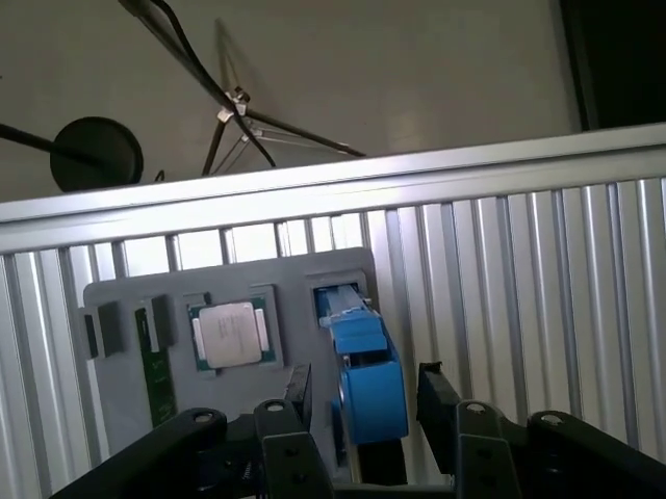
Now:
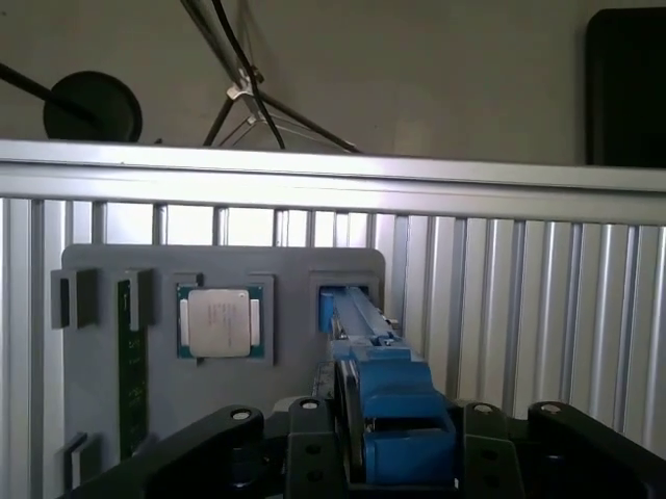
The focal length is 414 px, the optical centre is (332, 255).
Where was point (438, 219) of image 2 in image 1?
[425, 208]
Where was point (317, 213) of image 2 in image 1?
[313, 220]
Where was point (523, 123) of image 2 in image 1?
[512, 96]
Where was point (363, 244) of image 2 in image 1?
[360, 242]
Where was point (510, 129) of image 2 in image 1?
[500, 104]
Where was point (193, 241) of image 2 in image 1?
[203, 264]
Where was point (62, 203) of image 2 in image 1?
[85, 247]
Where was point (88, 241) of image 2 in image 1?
[112, 278]
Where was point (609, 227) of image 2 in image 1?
[588, 188]
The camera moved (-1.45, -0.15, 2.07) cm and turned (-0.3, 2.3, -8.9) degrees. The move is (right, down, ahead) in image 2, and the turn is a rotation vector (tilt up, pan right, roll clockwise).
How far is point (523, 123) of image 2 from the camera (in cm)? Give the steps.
Match in image 1: (512, 96)
Lens distortion: small
Without the rotation = (512, 96) rotated by (0.3, -2.3, 8.9) degrees = (515, 124)
Parallax in x = 515 − 523 = -8 px, too small to triangulate
Depth by eye ≈ 116.0 cm
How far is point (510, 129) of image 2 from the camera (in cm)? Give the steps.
Match in image 1: (500, 104)
Lens distortion: small
Without the rotation = (500, 104) rotated by (0.3, -2.3, 8.9) degrees = (502, 130)
Parallax in x = 502 − 510 = -8 px, too small to triangulate
Depth by eye ≈ 115.9 cm
